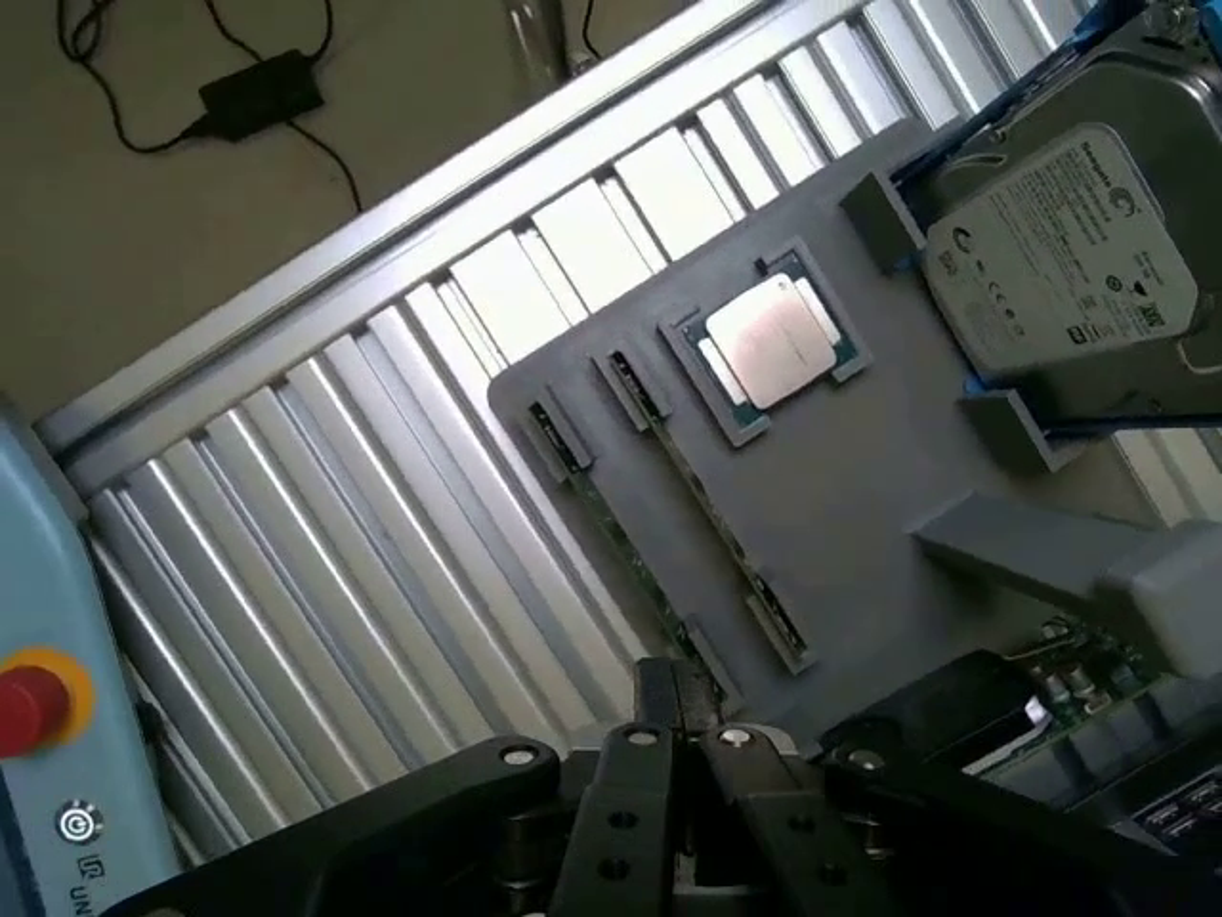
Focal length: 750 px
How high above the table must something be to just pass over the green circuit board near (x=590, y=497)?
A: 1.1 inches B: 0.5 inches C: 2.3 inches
A

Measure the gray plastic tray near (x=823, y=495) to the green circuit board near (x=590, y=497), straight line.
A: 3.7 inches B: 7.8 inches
A

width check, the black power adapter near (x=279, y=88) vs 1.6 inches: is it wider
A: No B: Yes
B

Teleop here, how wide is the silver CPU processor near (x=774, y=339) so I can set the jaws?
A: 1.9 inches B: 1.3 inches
A

